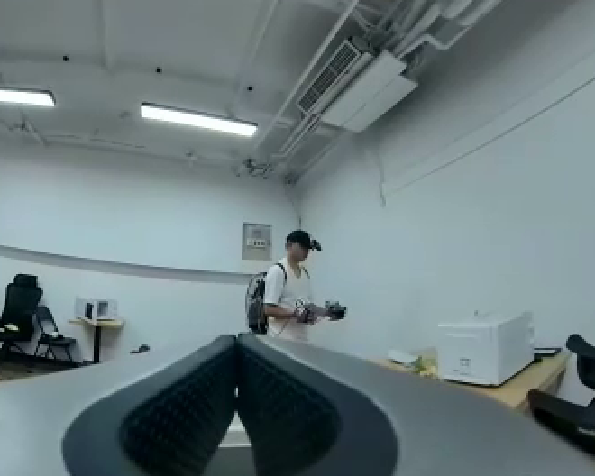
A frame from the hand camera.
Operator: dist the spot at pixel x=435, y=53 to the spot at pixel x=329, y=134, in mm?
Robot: 1680 mm
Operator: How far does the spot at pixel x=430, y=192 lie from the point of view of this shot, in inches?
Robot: 93.8 in
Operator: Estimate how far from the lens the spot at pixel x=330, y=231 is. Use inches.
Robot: 145.6 in
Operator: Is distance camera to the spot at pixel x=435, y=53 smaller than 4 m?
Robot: Yes
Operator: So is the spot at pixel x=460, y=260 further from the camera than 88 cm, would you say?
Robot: Yes
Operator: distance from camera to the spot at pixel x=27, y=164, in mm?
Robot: 2584 mm
